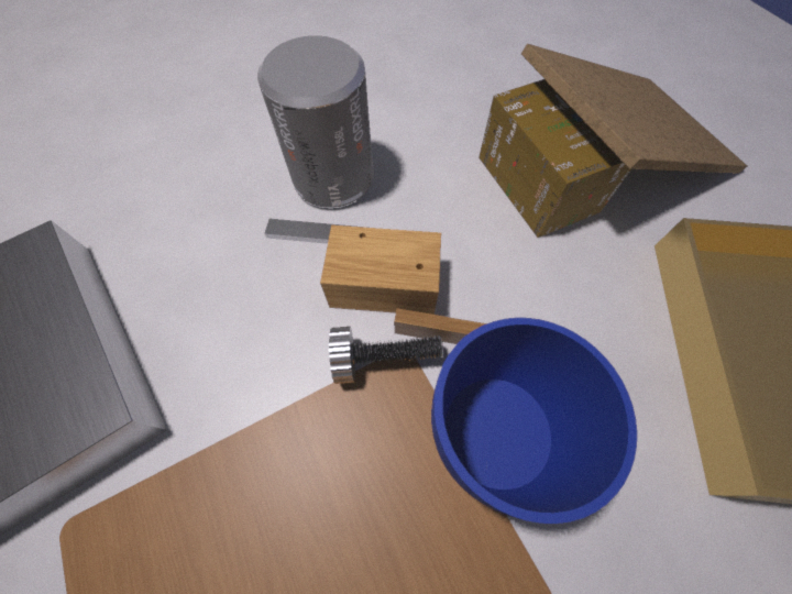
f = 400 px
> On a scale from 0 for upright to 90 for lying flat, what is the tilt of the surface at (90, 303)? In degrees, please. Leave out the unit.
1
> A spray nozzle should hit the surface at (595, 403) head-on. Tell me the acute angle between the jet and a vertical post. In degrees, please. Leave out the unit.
87
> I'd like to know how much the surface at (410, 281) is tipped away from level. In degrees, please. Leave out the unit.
0
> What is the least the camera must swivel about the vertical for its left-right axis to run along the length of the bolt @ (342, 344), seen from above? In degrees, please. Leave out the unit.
5
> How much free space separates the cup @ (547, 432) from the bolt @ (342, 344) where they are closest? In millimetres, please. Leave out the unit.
15
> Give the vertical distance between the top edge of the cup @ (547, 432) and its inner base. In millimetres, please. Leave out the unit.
79
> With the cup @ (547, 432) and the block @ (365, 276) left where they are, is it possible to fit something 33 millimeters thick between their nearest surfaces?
Yes
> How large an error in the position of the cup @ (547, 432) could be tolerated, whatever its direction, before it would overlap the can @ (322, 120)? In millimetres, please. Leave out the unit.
171
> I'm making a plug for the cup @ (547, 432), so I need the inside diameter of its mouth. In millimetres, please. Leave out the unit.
90
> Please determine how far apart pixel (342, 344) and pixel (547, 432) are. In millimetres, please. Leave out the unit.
149
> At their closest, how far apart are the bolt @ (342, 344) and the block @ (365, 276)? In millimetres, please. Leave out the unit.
23
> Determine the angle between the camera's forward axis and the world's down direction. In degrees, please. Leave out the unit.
26
